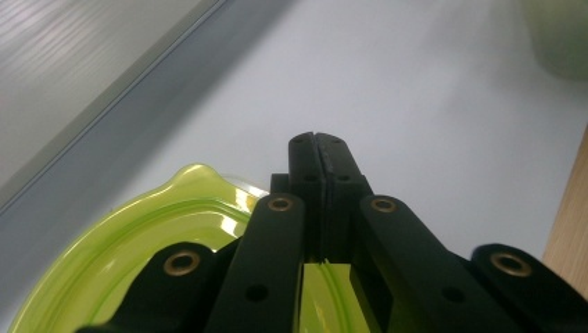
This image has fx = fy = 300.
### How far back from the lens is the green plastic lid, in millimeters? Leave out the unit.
146

